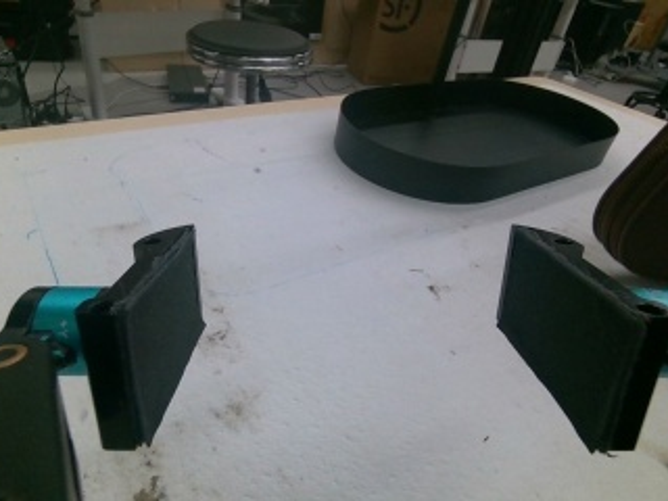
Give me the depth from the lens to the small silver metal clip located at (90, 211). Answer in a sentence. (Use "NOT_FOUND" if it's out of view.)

NOT_FOUND

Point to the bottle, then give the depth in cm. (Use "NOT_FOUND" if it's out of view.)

NOT_FOUND

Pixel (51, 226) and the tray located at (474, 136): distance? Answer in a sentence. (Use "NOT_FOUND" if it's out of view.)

Measured in 3D, the distance from pixel (51, 226) to the tray located at (474, 136) is 37.0 centimeters.

